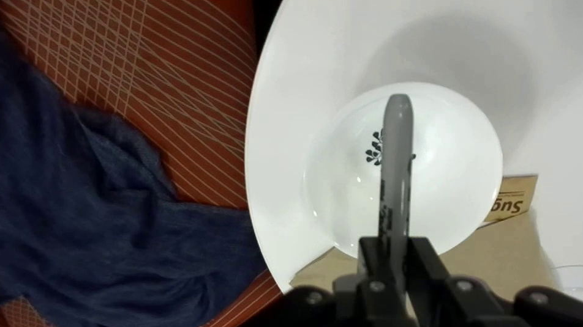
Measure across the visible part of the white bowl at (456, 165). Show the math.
Physical size: about 14.4 cm
Edge pixels: (305, 173), (502, 164)
Size in pixels = sqrt((502 - 305)^2 + (173 - 164)^2) = 197 px
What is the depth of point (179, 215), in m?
0.734
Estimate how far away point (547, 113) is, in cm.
37.5
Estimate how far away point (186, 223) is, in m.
0.740
